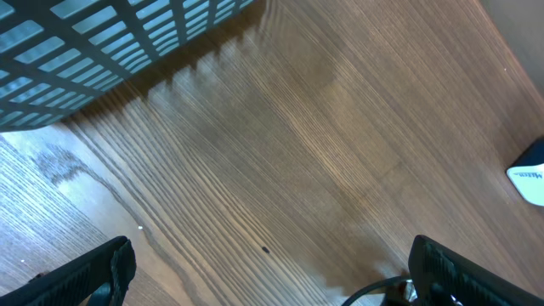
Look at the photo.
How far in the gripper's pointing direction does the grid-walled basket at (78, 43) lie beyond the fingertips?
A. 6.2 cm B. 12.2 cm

B.

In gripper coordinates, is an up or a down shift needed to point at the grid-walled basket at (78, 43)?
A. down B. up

B.

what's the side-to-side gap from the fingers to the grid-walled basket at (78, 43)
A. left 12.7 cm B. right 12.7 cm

A.

